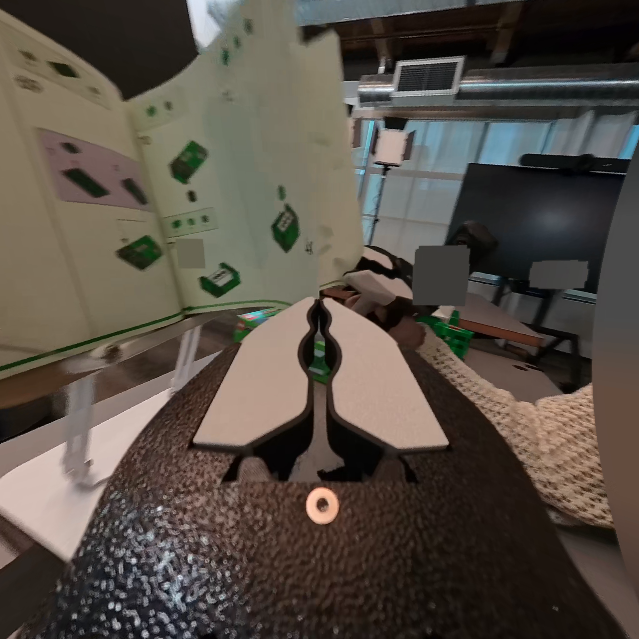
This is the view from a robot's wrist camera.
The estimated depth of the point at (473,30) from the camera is 274 centimeters.
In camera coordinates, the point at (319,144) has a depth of 20 centimeters.
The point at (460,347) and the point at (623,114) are 431 centimeters apart.
